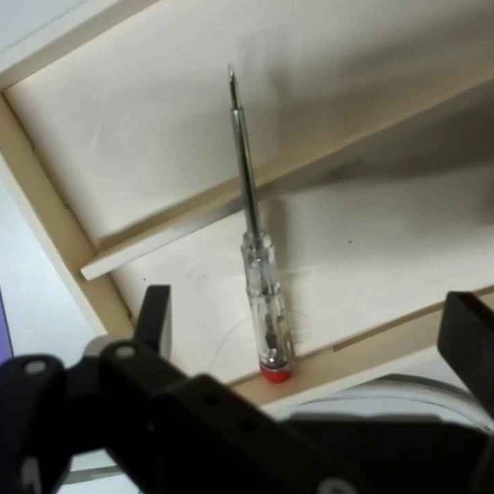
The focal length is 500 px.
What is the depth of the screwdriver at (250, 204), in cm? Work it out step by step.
True span ≈ 13.5 cm
Opposite edges: (229, 76), (281, 381)
Span in pixels = √((281 − 229)² + (381 − 76)²) = 309 px
Depth = focal length × true span / span in pixels = 500 × 13.5 / 309 = 21.8 cm
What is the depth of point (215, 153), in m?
0.213
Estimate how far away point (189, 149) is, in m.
0.213
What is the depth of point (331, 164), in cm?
19.5
